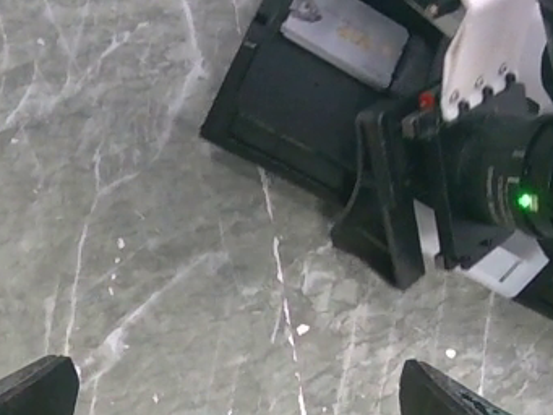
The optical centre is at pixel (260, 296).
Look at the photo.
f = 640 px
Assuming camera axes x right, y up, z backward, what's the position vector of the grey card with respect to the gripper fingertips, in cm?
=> [5.8, 20.6, -29.4]
